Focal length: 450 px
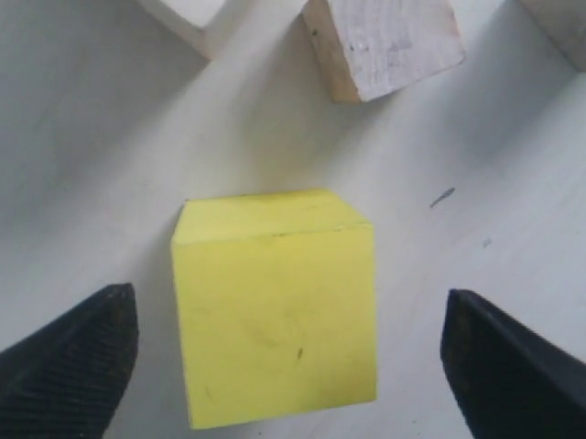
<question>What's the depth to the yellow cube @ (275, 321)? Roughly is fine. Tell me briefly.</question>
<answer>About 13 cm from the camera.</answer>
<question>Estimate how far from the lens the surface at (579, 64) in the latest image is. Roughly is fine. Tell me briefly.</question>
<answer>Estimated at 19 cm.</answer>
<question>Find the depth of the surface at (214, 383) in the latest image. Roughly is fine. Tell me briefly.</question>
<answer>The depth is 14 cm.</answer>
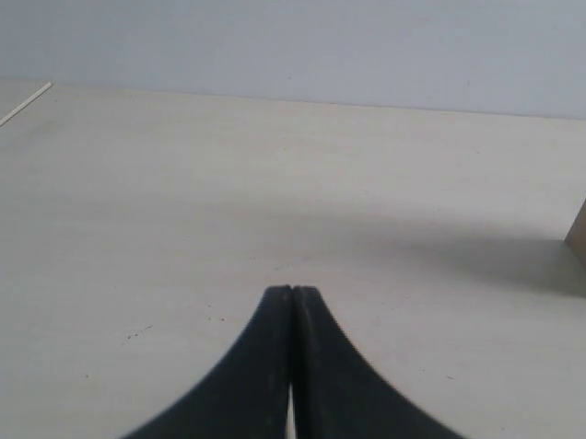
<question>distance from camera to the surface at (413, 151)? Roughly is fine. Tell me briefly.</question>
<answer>That's 55 cm.</answer>
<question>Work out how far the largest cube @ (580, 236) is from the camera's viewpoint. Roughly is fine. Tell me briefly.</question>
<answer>The depth is 41 cm.</answer>
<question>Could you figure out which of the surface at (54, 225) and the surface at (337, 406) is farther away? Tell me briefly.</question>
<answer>The surface at (54, 225) is farther.</answer>
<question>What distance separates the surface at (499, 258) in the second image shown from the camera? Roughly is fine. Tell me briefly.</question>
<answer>Maybe 40 cm.</answer>
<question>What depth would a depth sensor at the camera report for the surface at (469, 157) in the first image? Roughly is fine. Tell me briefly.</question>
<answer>20 cm or so.</answer>
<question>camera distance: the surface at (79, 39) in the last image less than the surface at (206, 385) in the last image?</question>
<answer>no</answer>
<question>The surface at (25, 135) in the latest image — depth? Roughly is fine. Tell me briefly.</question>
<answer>Around 53 cm.</answer>
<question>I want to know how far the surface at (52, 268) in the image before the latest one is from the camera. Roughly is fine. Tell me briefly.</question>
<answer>Depth: 18 cm.</answer>
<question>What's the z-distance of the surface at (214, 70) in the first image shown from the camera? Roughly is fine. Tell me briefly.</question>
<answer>It's 17 cm away.</answer>
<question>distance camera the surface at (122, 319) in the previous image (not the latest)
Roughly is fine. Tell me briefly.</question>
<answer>It's 11 cm away.</answer>
